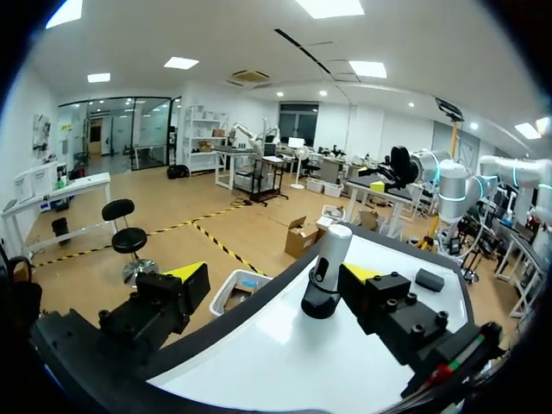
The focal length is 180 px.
The estimated depth of the point at (176, 68) from the camera is 2.94 metres.
The range from the camera to the probe located at (326, 269) is 0.30 metres.
The Euclidean distance from the probe located at (326, 269) to the point at (369, 58) measures 3.08 metres.
The camera sees the point at (349, 194) at a depth of 3.97 metres.
